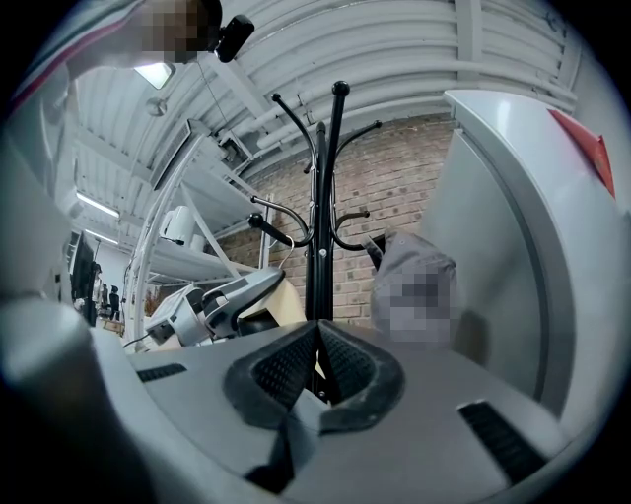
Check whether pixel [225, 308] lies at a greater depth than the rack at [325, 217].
nope
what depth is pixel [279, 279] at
roughly 18.5 cm
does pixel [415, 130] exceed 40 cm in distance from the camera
yep
